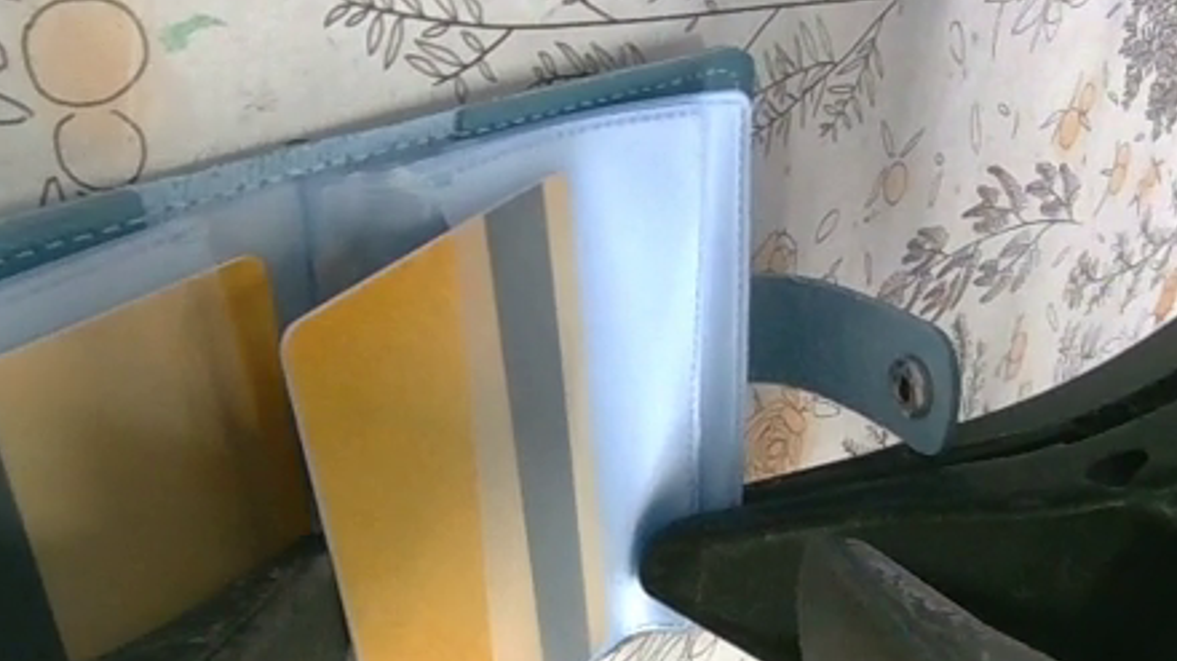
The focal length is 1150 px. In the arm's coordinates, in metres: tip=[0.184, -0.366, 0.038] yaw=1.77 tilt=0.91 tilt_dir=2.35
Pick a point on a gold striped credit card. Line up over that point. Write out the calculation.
Gold striped credit card: pixel (434, 365)
Going straight down, the gripper lands at: (483, 517)
Error right in the image ≈ -0.008 m
Error up in the image ≈ 0.025 m
Image right, in the arm's axes = (cos(yaw), sin(yaw)) = (cos(1.77), sin(1.77)) = (-0.198, 0.980)
Image up, in the arm's axes = (-sin(yaw), cos(yaw)) = (-0.980, -0.198)
Move = error right · image right + error up · image up = -0.008 · (-0.198, 0.980) + 0.025 · (-0.980, -0.198) = (-0.023, -0.013) m
Target = tip + move = (0.184, -0.366) + (-0.023, -0.013) = (0.161, -0.379) m
Length of the move = √((-0.023)² + (-0.013)²) = 0.026 m
Lined up before the move (within 0.02 m)? 0.026 ≥ 0.02, so no
